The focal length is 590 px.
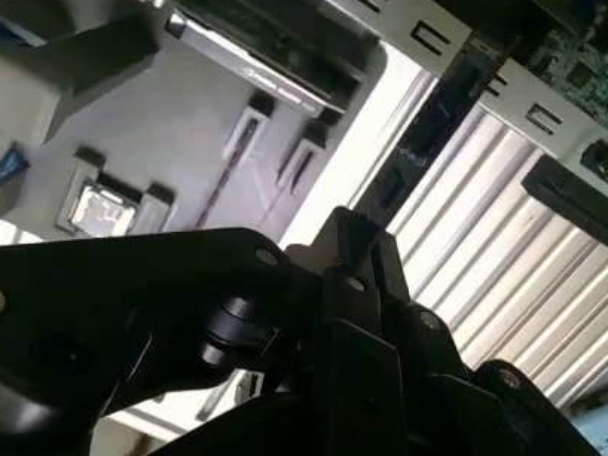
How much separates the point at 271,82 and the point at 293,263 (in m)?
0.176

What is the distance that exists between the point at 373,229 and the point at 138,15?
0.245 m

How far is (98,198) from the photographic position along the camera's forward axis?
371 millimetres

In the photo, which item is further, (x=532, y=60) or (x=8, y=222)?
(x=8, y=222)

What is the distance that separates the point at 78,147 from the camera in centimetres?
36.9

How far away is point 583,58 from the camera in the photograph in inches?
12.67

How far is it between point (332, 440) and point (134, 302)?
0.115 ft

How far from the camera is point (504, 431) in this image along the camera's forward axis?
8.6 cm

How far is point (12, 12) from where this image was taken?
12.30 inches

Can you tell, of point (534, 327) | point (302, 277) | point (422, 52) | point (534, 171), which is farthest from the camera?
point (534, 327)

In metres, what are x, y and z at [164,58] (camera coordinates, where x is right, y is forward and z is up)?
(-0.078, 0.343, 0.095)

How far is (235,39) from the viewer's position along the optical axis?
0.266 meters

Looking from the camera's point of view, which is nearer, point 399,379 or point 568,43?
point 399,379

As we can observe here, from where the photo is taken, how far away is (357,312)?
4.03 inches

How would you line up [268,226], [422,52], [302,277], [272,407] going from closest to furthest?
[272,407], [302,277], [422,52], [268,226]

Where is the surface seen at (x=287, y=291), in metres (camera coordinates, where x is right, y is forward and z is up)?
(-0.003, 0.108, -0.012)

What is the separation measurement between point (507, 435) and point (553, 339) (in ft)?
1.217

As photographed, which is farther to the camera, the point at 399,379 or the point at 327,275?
the point at 327,275

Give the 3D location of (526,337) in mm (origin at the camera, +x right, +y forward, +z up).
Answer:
(164, 420, -81)

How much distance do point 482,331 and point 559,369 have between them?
0.072 m

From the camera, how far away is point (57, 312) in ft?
0.253

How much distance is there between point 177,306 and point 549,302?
1.207 ft

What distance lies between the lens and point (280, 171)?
1.197 ft
